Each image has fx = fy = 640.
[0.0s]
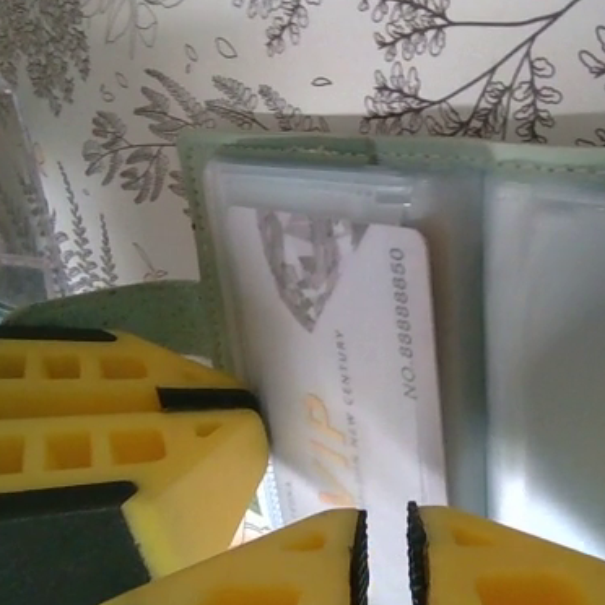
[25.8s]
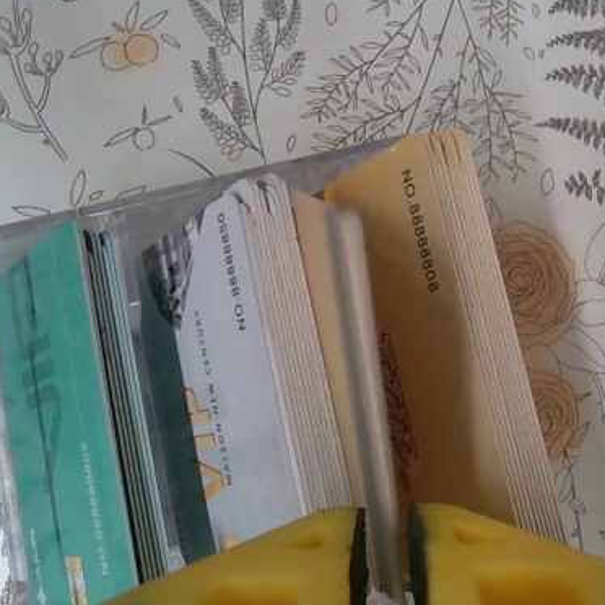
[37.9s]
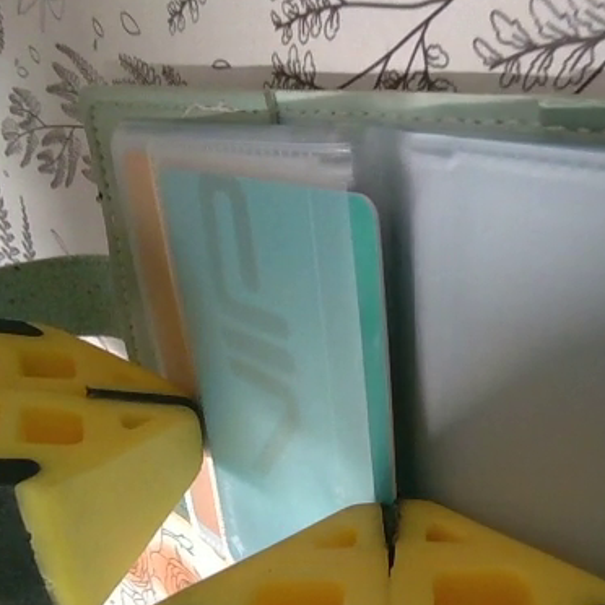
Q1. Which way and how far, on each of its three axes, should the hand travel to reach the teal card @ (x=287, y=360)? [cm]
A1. 1.6 cm to the left, 2.1 cm up, 1.6 cm forward

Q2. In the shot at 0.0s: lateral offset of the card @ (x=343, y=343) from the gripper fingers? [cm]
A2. 0.7 cm to the left

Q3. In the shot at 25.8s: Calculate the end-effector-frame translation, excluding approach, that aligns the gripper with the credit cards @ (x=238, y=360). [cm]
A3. 3.0 cm to the left, 0.5 cm up

